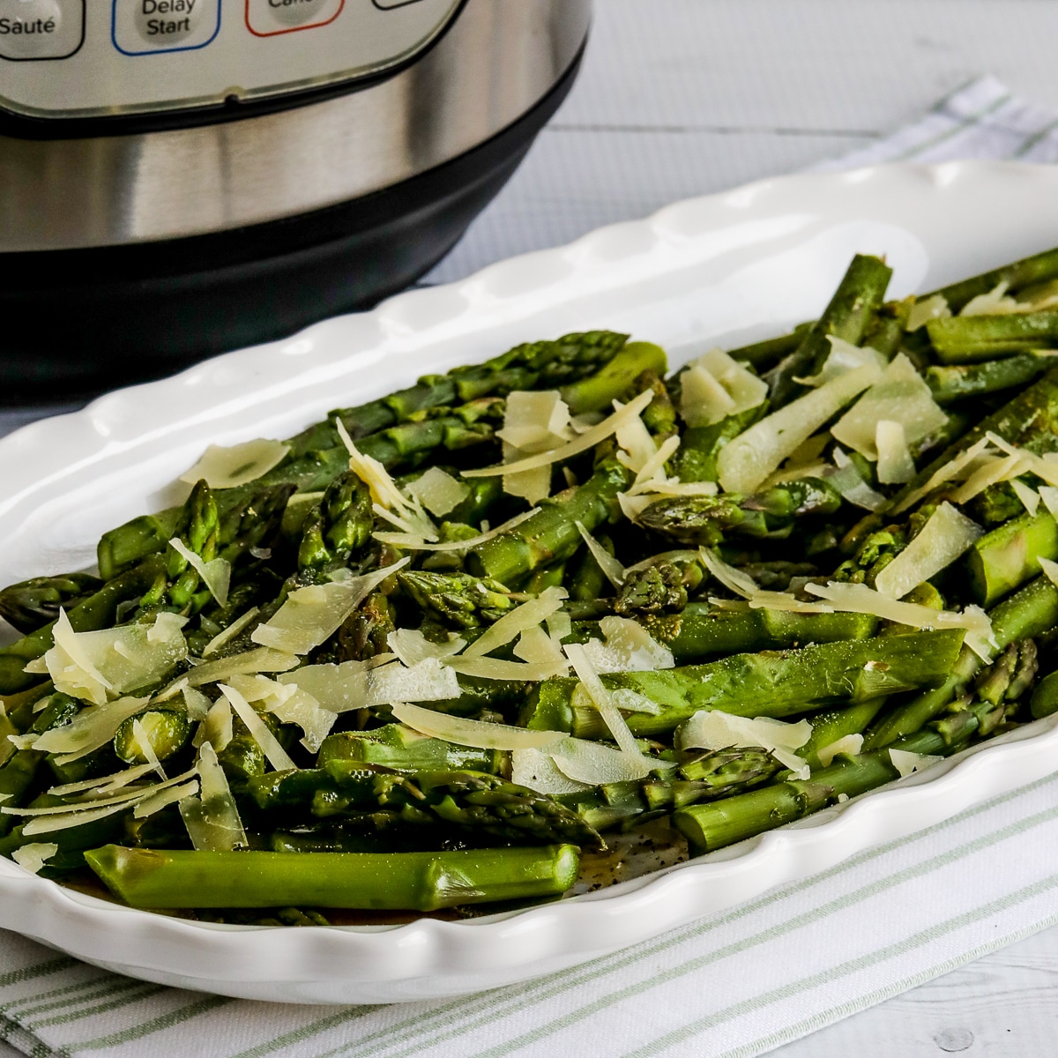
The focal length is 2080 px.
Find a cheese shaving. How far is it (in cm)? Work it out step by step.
Pixel: (909, 613)
Opposite edges: (805, 585), (994, 638)
Apparent size = √((994 − 805)² + (638 − 585)²) = 196 px
Real size ≈ 3.6 cm
Depth = focal length × real size ÷ apparent size = 2080 × 3.6 ÷ 196 = 38.2 cm
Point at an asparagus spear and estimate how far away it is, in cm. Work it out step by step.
Pixel: (334, 875)
Opposite edges: (101, 875), (576, 875)
Apparent size = 576 − 101 = 475 px
Real size ≈ 7.7 cm
Depth = focal length × real size ÷ apparent size = 2080 × 7.7 ÷ 475 = 33.7 cm
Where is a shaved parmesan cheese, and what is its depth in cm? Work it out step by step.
Pixel: (572, 444)
Opposite edges: (465, 476), (652, 398)
Apparent size = √((652 − 465)² + (476 − 398)²) = 203 px
Real size ≈ 4.1 cm
Depth = focal length × real size ÷ apparent size = 2080 × 4.1 ÷ 203 = 42.0 cm
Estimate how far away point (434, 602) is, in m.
0.38
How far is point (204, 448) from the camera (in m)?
0.43
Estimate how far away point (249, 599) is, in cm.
39.6
